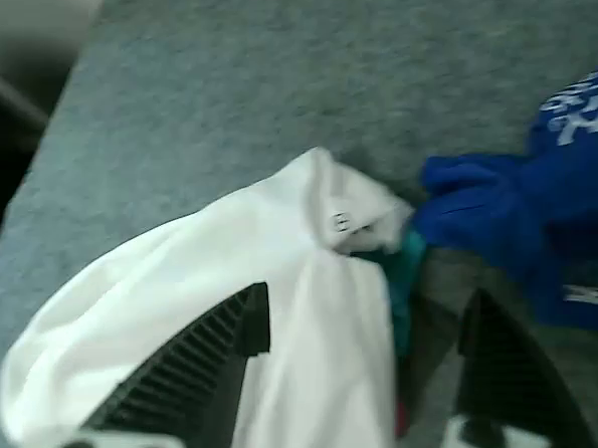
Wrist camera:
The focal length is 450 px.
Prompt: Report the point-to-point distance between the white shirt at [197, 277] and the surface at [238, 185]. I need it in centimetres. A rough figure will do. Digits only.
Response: 13

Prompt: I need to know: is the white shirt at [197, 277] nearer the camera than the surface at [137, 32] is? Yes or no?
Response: Yes.

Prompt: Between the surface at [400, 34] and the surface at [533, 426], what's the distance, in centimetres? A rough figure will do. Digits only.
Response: 36

